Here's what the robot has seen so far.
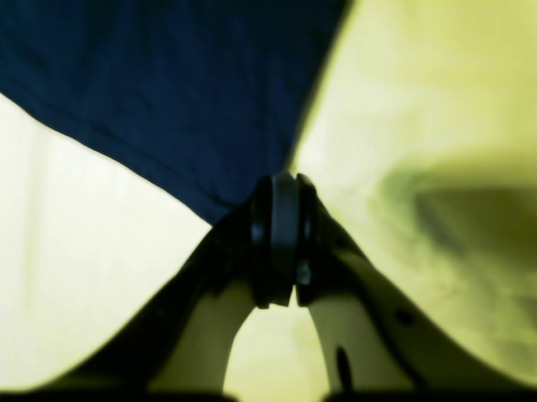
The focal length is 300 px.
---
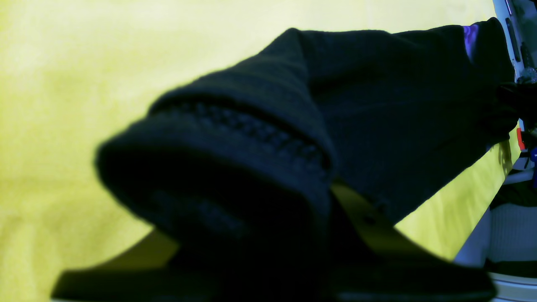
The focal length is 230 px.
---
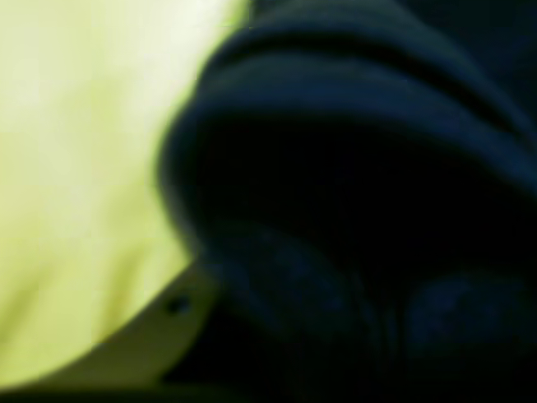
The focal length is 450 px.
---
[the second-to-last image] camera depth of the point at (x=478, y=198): 12.5in.
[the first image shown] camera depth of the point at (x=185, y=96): 7.6in.
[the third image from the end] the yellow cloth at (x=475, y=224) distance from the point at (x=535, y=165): 1.3in.
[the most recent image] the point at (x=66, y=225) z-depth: 7.2in.
